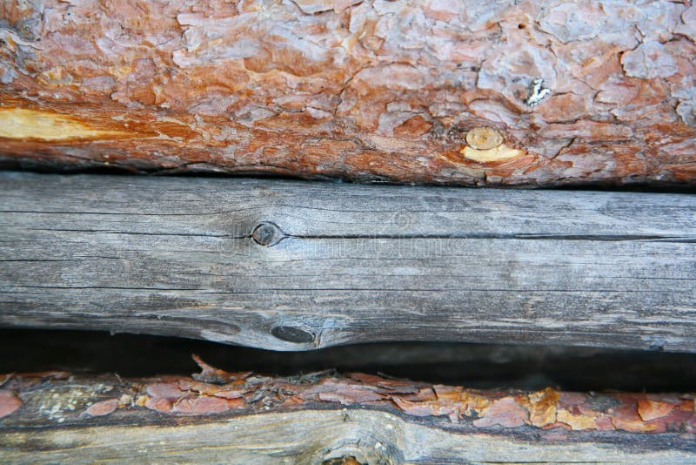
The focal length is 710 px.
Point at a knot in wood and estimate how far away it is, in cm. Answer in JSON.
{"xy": [292, 334], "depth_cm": 50.9}
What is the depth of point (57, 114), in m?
0.496
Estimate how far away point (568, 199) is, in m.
0.510
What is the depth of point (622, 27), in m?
0.448
